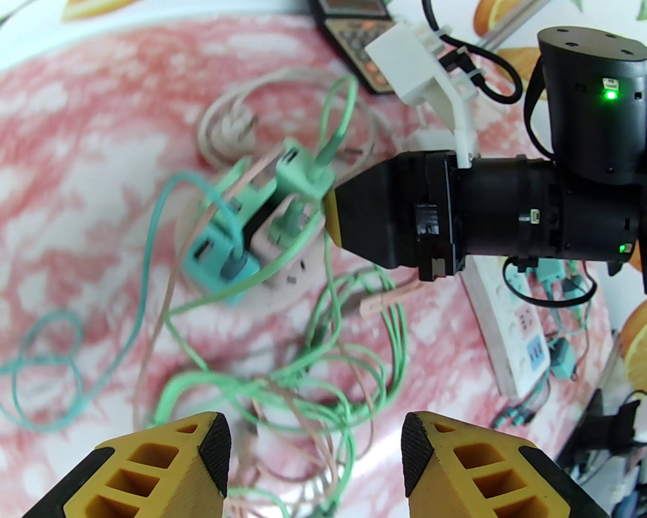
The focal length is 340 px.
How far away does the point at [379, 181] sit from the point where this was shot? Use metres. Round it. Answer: 0.17
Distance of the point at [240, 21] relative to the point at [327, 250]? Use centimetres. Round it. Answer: 30
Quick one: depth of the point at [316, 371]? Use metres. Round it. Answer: 0.24
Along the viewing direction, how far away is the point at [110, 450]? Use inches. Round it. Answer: 2
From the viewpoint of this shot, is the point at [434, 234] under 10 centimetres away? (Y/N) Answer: N
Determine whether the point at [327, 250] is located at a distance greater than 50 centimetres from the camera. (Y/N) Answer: N
